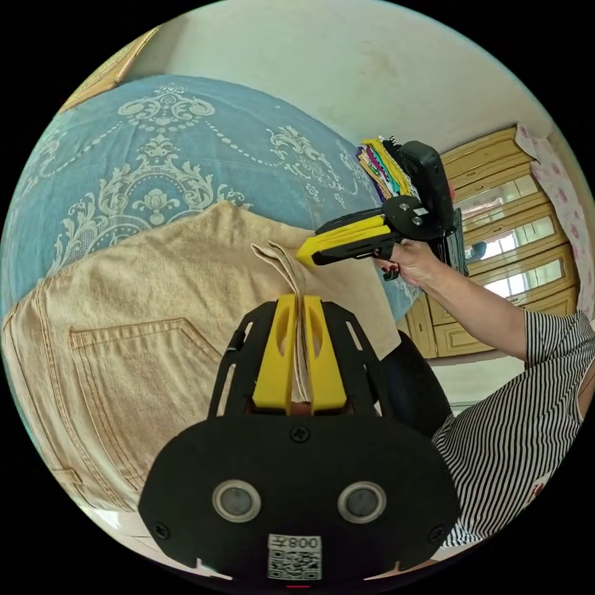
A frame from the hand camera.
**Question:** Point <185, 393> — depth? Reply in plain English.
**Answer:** The camera is 234 millimetres from point <185, 393>.

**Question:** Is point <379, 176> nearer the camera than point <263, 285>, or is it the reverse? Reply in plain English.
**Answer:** Point <263, 285>, I think.

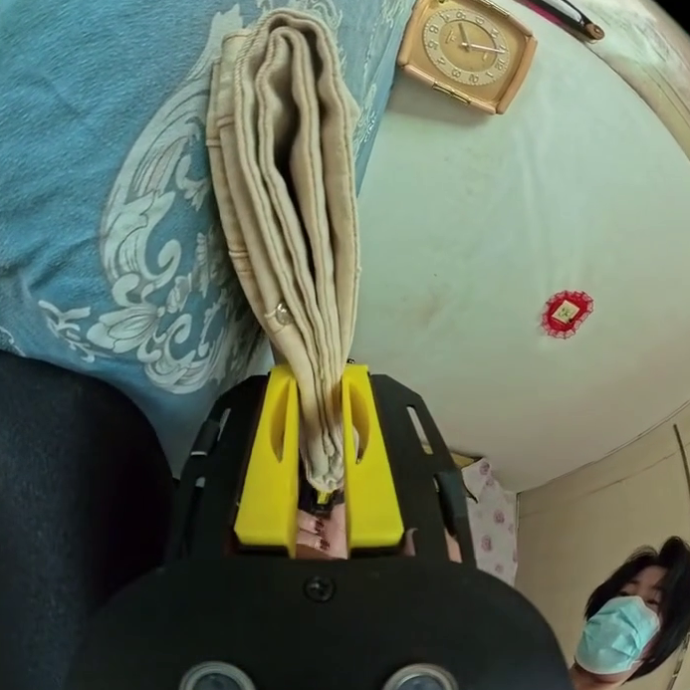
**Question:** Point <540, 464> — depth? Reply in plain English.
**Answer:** The camera is 3430 millimetres from point <540, 464>.

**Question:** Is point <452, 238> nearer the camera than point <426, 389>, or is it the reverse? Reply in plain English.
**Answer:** Point <452, 238>, I think.

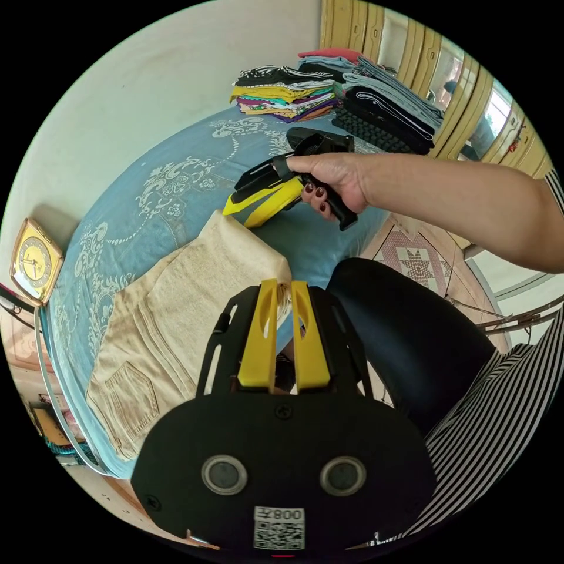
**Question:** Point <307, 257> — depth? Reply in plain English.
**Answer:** The camera is 498 millimetres from point <307, 257>.

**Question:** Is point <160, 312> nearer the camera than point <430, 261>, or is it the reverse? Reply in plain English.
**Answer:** Point <160, 312>, I think.

